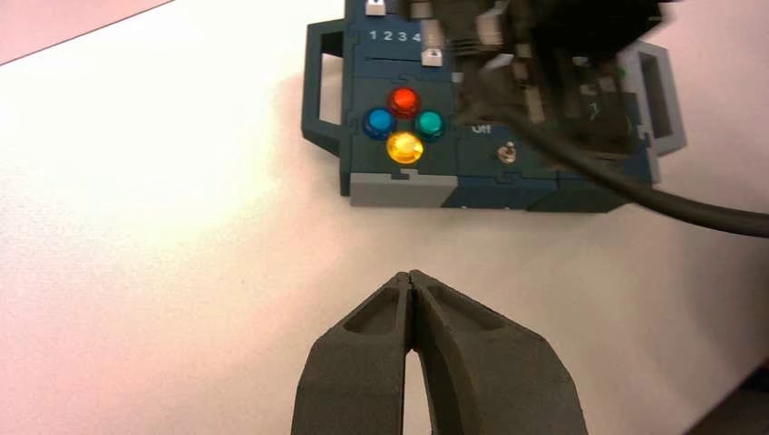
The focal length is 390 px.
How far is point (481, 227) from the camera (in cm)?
44.8
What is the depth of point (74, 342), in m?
0.381
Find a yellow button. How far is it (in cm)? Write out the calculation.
Pixel: (404, 144)
Opposite edges: (387, 148), (423, 148)
Span in pixels = 423 - 387 = 36 px
True span ≈ 3.3 cm
Depth = focal length × true span / span in pixels = 390 × 3.3 / 36 = 35.8 cm
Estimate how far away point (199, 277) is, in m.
0.406
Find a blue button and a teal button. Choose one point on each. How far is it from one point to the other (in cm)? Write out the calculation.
Blue button: pixel (380, 120), depth ≈ 36.4 cm
Teal button: pixel (431, 126), depth ≈ 36.7 cm
Gap in the image plane ≈ 4.8 cm
Depth gap = 36.7 - 36.4 = 0.3 cm
Distance = √(gap in the image plane² + depth gap²) = √(4.8² + 0.3²) = 4.8 cm
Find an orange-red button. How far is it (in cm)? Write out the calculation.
Pixel: (404, 99)
Opposite edges: (388, 102), (419, 102)
Span in pixels = 419 - 388 = 31 px
True span ≈ 2.9 cm
Depth = focal length × true span / span in pixels = 390 × 2.9 / 31 = 36.5 cm
